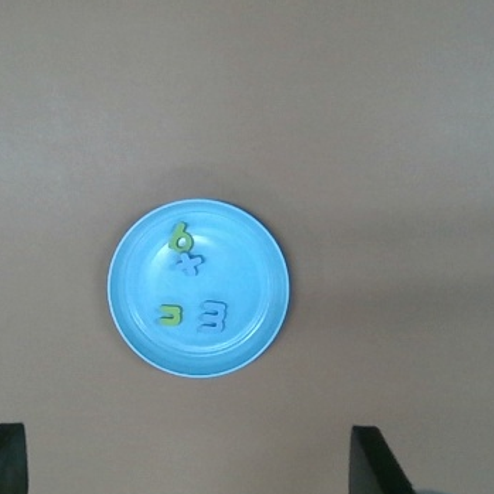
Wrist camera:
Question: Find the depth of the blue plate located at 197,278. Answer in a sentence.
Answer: The blue plate located at 197,278 lies at roughly 24.5 in from the camera.

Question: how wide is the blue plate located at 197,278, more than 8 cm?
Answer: Yes

